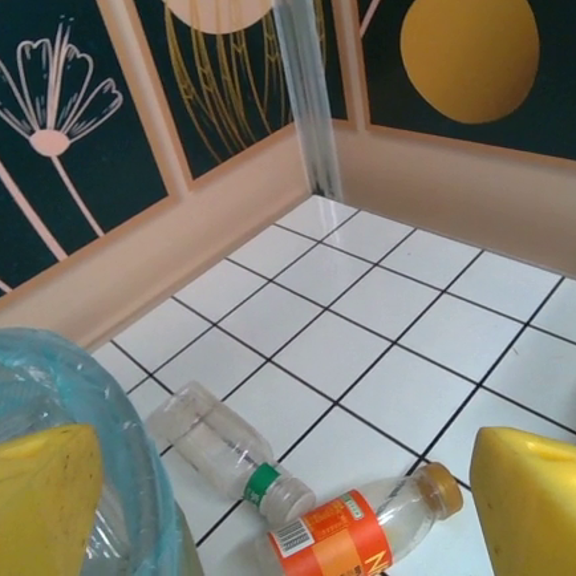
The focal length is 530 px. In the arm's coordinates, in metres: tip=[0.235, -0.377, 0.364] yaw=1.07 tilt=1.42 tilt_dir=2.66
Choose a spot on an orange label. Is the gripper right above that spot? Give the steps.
Orange label: pixel (365, 523)
Going straight down, the gripper lands: below the image
Gap right in the image ≈ 0.008 m
Gap up in the image ≈ 0.141 m
Image right, in the arm's axes = (cos(yaw), sin(yaw)) = (cos(1.07), sin(1.07)) = (0.480, 0.877)
Image up, in the arm's axes = (-sin(yaw), cos(yaw)) = (-0.877, 0.480)
Move = gap right × image right + gap up × image up = 0.008 × (0.480, 0.877) + 0.141 × (-0.877, 0.480) = (-0.120, 0.075) m
Target = tip + move = (0.235, -0.377) + (-0.120, 0.075) = (0.115, -0.302) m
Distance to move = √((-0.120)² + 0.075²) = 0.142 m
Lined up (within 0.02 m)? 0.142 ≥ 0.02, so no
